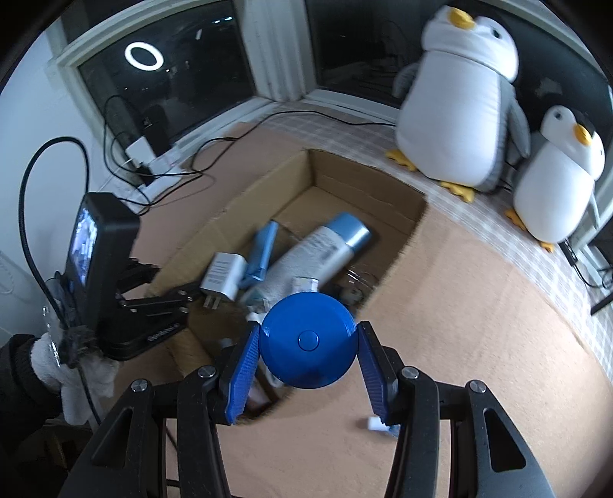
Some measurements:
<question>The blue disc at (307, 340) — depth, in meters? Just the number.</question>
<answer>0.112</answer>
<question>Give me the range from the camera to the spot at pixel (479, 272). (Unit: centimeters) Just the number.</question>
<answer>22.8</answer>
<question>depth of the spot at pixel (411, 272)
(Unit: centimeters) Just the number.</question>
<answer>24.1</answer>
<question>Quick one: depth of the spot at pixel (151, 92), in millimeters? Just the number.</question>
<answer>301</answer>
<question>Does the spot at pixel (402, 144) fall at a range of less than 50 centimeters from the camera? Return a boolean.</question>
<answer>true</answer>
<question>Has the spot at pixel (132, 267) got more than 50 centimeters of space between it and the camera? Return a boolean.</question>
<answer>false</answer>
